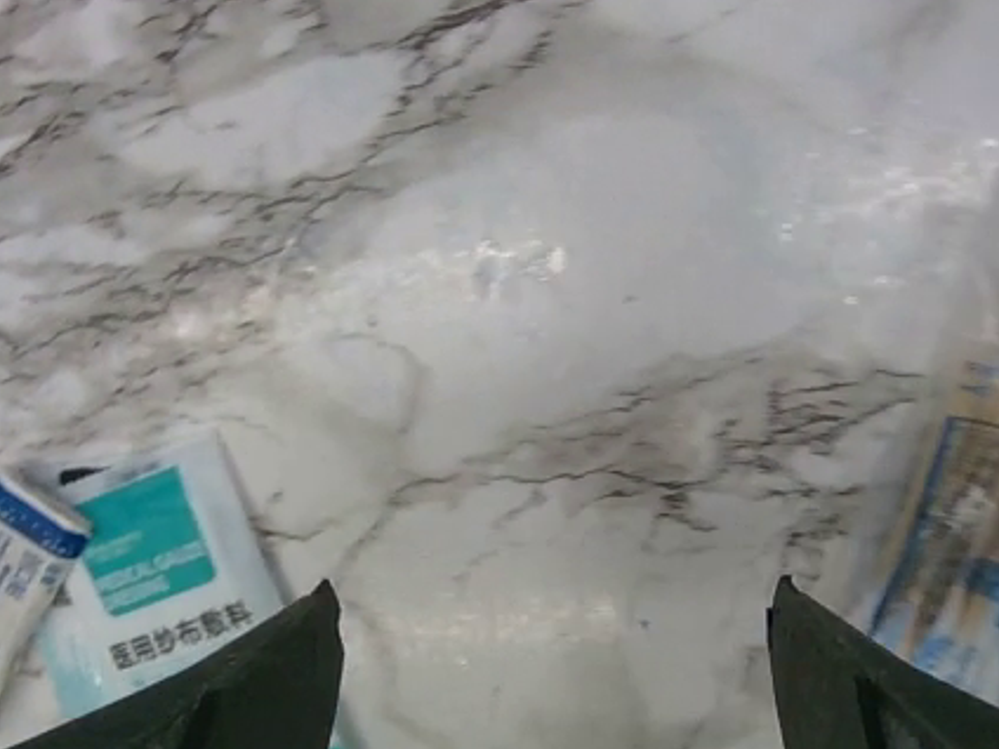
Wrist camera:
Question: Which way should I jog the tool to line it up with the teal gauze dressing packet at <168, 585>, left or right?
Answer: left

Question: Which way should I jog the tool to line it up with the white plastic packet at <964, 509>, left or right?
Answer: right

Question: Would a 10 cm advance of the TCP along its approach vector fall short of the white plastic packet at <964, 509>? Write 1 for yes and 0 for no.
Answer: 0

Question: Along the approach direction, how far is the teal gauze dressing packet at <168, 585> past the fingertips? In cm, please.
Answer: 6

